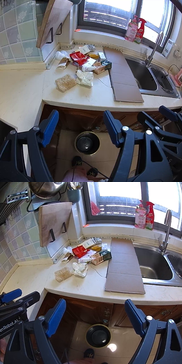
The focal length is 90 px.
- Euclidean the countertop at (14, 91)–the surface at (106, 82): 19.2 inches
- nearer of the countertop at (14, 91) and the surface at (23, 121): the surface at (23, 121)
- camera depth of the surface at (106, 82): 17.2 inches
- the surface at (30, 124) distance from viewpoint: 9.8 inches
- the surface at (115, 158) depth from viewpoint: 34.6 inches
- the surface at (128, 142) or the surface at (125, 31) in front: the surface at (128, 142)
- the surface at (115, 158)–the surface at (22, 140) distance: 49.9 inches
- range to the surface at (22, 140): 2.5 inches
